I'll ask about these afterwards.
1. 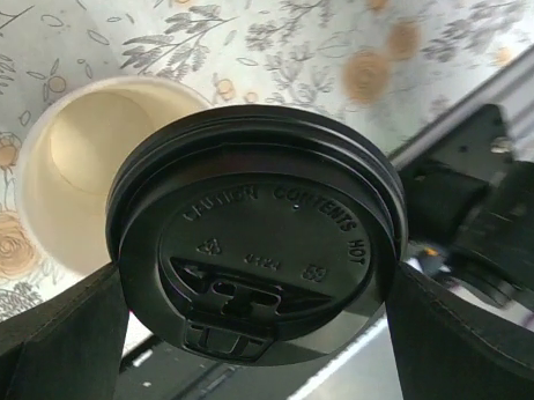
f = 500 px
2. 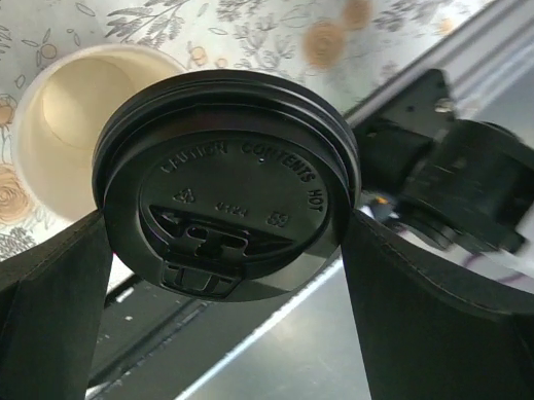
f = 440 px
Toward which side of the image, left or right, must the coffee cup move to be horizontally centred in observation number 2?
Right.
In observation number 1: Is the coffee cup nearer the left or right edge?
Left.
